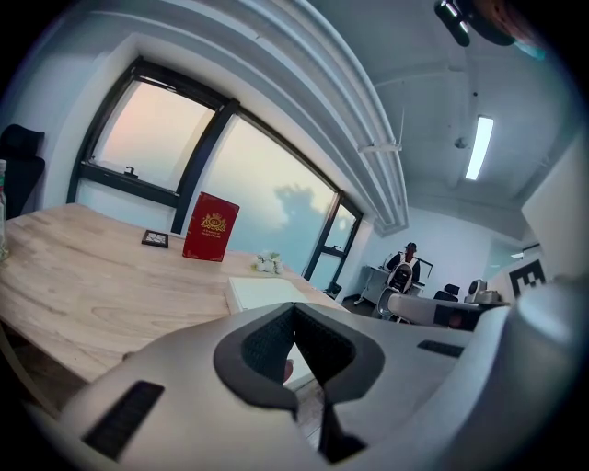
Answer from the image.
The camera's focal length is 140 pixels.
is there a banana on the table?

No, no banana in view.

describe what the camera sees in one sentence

A fisheye view over a gripper shows a wooden table by frosted windows with a red booklet with a gold crest standing on it, a small black item and white flowers nearby, and a person in a hat further back in the room.

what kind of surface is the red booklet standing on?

A light wooden tabletop.

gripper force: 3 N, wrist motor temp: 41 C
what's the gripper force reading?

The gripper force reads 3 N.

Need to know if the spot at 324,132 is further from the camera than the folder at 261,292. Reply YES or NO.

YES

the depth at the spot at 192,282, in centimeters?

Its depth is about 36.0 centimeters.

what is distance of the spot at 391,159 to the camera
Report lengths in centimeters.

Depth: 109.8 centimeters.

